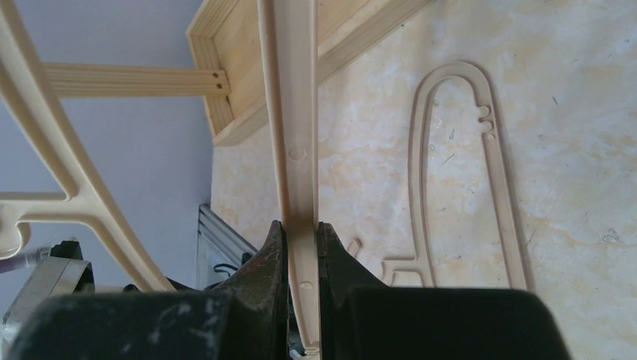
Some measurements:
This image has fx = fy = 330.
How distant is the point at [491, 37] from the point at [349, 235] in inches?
11.3 inches

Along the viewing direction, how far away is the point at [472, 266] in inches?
13.3 inches

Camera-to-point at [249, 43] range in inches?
21.9 inches

